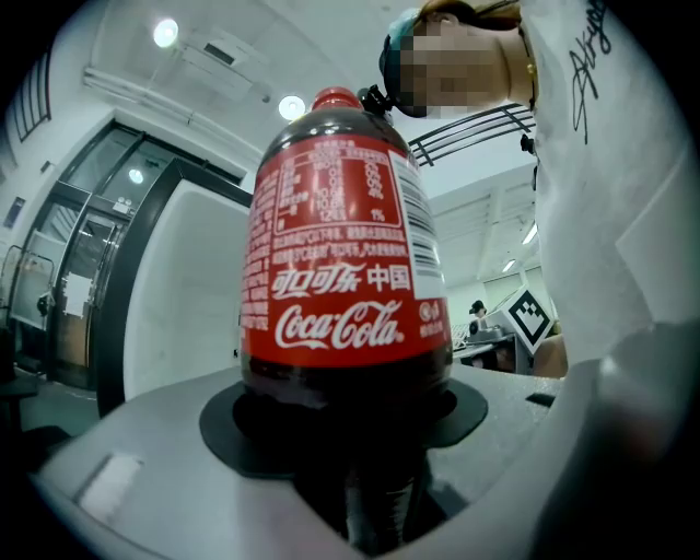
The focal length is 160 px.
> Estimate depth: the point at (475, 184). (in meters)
1.413
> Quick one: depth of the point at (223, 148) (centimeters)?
214.8
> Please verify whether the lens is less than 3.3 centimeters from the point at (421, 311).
No.
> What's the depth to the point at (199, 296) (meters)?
0.241
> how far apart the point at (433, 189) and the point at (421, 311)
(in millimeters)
2123
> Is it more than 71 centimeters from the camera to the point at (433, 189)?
Yes.
